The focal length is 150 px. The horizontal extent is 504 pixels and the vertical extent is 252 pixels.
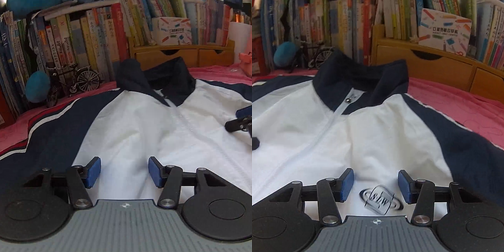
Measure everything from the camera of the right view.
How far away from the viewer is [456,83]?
1.090 feet

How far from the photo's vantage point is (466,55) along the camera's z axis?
30.3 centimetres

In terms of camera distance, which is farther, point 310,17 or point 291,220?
point 310,17

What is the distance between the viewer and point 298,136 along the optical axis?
0.592ft

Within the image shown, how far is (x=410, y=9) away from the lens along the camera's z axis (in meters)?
0.309

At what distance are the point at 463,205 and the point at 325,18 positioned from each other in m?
0.474

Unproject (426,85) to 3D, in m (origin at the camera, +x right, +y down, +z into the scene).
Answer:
(0.109, -0.091, 0.332)

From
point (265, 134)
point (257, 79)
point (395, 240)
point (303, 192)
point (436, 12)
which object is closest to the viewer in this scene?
point (395, 240)

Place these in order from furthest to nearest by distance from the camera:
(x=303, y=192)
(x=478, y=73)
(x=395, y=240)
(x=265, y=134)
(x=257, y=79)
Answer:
(x=257, y=79), (x=478, y=73), (x=265, y=134), (x=303, y=192), (x=395, y=240)

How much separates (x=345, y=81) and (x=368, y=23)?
6.22 inches

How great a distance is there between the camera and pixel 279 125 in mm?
185

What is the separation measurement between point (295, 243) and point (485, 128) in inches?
12.23

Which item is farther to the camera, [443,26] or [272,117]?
[443,26]

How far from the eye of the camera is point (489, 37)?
25.5 centimetres

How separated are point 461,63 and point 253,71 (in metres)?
0.650

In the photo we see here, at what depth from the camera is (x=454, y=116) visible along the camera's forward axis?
10.35 inches

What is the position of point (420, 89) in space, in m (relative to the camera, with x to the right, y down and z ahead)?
(0.093, -0.082, 0.328)

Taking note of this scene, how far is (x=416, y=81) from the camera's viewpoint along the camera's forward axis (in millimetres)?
341

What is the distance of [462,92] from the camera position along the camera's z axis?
316mm

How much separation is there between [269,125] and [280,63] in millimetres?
281

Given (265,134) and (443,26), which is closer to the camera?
(265,134)

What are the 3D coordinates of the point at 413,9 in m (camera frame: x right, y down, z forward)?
(0.089, -0.297, 0.308)

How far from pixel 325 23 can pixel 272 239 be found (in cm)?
46.6
